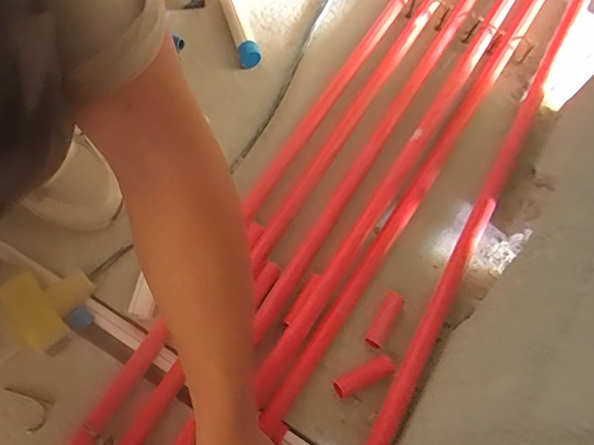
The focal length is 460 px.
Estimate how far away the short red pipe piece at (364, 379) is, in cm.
45.9
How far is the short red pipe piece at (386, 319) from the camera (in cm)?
48.5
